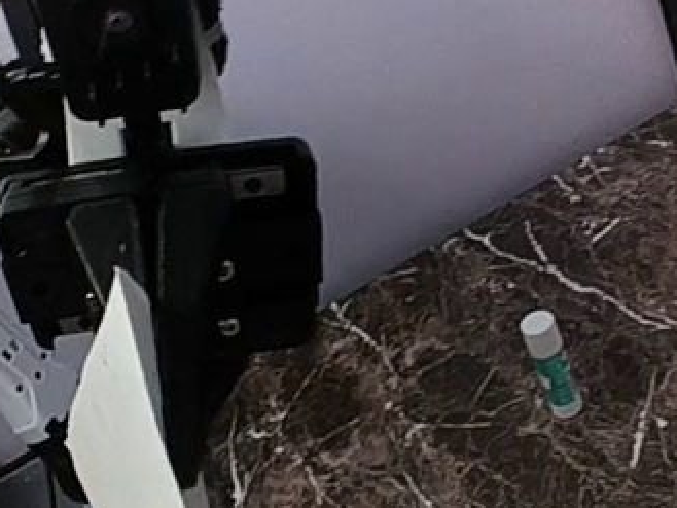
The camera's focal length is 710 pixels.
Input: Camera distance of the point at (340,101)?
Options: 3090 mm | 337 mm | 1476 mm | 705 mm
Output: 705 mm
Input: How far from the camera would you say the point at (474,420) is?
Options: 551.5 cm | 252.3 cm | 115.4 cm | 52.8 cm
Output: 52.8 cm
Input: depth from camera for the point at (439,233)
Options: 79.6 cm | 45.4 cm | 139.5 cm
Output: 79.6 cm
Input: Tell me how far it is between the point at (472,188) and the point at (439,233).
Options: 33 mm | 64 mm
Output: 64 mm
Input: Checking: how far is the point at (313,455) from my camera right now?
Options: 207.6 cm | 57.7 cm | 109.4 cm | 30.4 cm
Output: 57.7 cm
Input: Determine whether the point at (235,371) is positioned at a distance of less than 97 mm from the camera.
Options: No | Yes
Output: No
